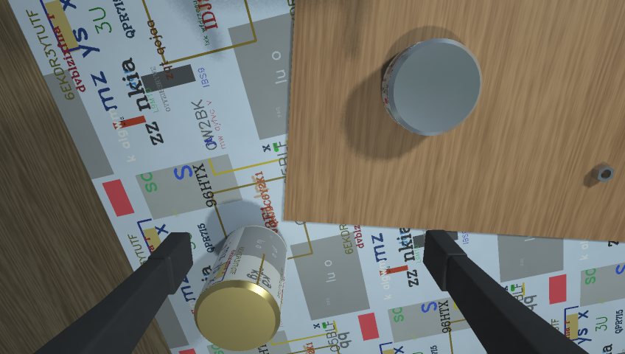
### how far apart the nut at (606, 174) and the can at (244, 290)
39.2 cm

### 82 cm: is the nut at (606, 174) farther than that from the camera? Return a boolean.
false

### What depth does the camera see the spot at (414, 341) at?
42.7 cm

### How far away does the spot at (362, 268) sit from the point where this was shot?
39.2 cm

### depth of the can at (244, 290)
27.0 cm

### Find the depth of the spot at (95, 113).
33.2 cm

